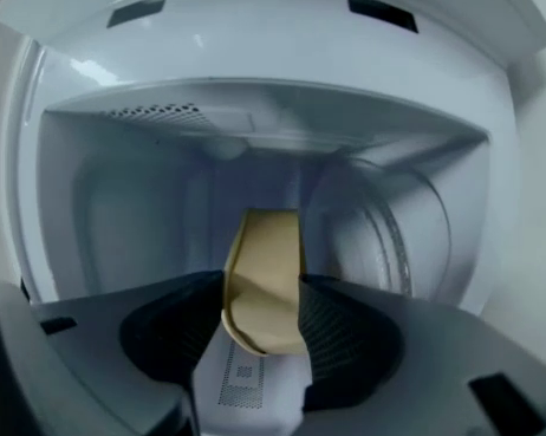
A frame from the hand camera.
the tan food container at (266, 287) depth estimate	10.5 centimeters
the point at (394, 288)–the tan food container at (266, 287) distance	10.5 centimeters
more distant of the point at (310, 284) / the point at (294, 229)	the point at (294, 229)
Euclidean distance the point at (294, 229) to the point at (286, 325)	6.1 centimeters
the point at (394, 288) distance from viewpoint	12.9 centimeters
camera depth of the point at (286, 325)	10.3 centimeters
